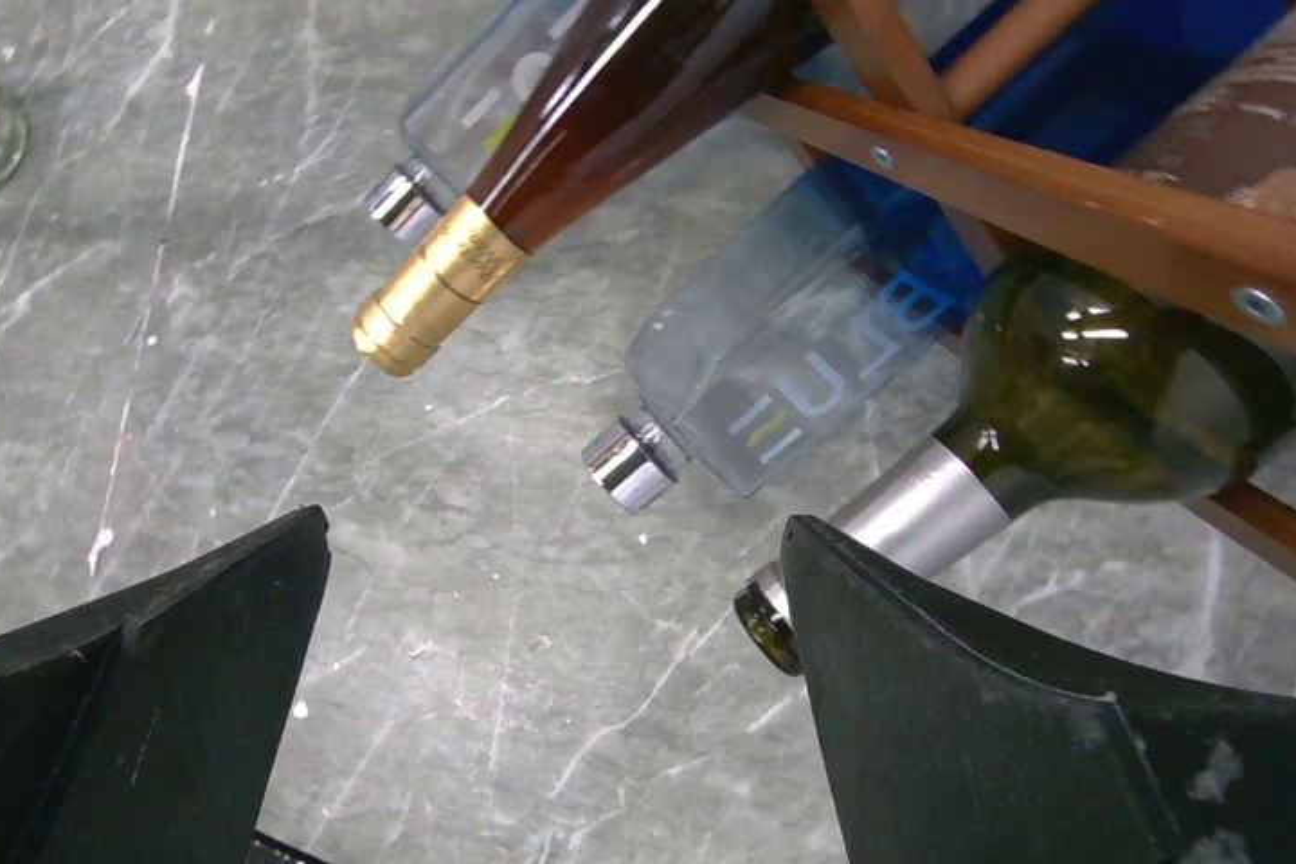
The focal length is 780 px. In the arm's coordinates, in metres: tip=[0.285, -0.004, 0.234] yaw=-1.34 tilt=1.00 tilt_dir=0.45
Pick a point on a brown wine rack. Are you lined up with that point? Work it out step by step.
Brown wine rack: at (1199, 251)
Spot straight below the gripper: (732, 512)
Offset right in the image ≈ 0.109 m
Offset up in the image ≈ 0.044 m
Image right, in the arm's axes = (cos(yaw), sin(yaw)) = (cos(-1.34), sin(-1.34)) = (0.229, -0.973)
Image up, in the arm's axes = (-sin(yaw), cos(yaw)) = (0.973, 0.229)
Move = offset right × image right + offset up × image up = 0.109 × (0.229, -0.973) + 0.044 × (0.973, 0.229) = (0.068, -0.096) m
Goal = tip + move = (0.285, -0.004) + (0.068, -0.096) = (0.353, -0.100) m
Distance to move = √(0.068² + (-0.096)²) = 0.118 m
Lined up (within 0.02 m)? 0.118 ≥ 0.02, so no
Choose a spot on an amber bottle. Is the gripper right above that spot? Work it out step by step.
Amber bottle: at (659, 67)
Spot straight below the gripper: (732, 512)
Offset right in the image ≈ 0.005 m (measured parallel to the ground, though from here the point appears left of the landing spot)
Offset up in the image ≈ 0.129 m
Image right, in the arm's axes = (cos(yaw), sin(yaw)) = (cos(-1.34), sin(-1.34)) = (0.229, -0.973)
Image up, in the arm's axes = (-sin(yaw), cos(yaw)) = (0.973, 0.229)
Move = offset right × image right + offset up × image up = 0.005 × (0.229, -0.973) + 0.129 × (0.973, 0.229) = (0.127, 0.025) m
Goal = tip + move = (0.285, -0.004) + (0.127, 0.025) = (0.412, 0.021) m
Distance to move = √(0.127² + 0.025²) = 0.129 m
Lined up (within 0.02 m)? 0.129 ≥ 0.02, so no
